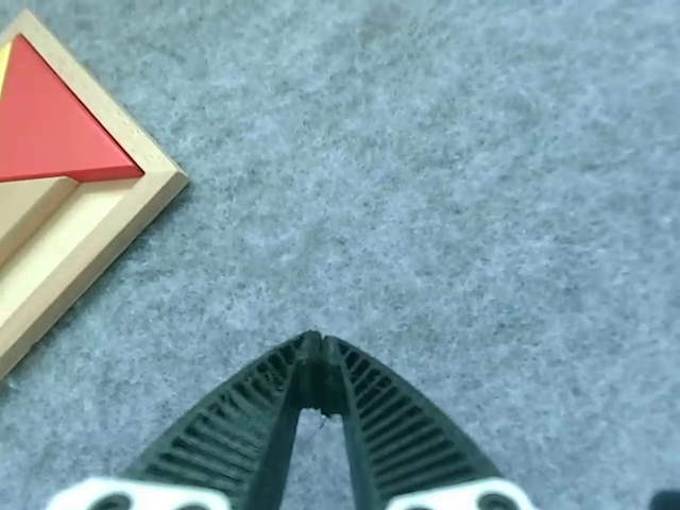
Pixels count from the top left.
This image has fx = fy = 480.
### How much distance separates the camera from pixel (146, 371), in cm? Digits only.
16.3

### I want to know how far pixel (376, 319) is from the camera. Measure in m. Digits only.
0.147

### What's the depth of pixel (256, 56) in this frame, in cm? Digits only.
18.2

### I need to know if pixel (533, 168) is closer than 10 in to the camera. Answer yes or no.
yes

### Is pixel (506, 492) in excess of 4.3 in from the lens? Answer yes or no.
no

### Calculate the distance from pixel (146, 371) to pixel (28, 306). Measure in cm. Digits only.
5.0

